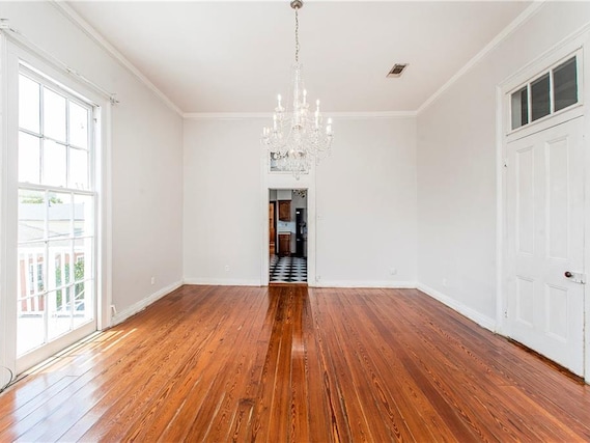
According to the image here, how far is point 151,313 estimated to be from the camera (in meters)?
3.80

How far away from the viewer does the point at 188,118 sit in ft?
18.0

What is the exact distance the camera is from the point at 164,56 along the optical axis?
11.4 feet

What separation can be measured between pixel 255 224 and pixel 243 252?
597 mm

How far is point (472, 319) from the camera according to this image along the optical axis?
12.2 feet

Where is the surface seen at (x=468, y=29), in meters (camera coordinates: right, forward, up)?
(1.81, 3.09, 2.02)

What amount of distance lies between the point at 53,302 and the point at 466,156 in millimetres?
5013

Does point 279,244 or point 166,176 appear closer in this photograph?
point 166,176

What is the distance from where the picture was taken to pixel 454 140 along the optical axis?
422 cm

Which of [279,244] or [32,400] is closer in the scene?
[32,400]

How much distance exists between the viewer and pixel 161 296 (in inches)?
179

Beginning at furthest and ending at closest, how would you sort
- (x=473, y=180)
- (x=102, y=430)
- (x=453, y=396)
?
(x=473, y=180) > (x=453, y=396) > (x=102, y=430)

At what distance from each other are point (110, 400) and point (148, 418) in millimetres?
397

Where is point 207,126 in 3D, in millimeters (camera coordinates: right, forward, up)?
(-1701, 5514, 1853)

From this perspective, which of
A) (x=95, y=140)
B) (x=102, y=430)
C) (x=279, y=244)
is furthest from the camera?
(x=279, y=244)

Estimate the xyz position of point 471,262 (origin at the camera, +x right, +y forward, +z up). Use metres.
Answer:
(2.28, 3.82, -0.54)

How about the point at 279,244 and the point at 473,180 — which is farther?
the point at 279,244

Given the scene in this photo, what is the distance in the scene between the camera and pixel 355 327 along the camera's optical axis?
3.45 m

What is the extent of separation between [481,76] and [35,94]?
187 inches

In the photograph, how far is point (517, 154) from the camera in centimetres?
308

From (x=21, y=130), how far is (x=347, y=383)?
10.9 feet

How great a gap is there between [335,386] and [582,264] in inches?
86.2

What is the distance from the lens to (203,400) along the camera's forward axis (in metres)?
1.98
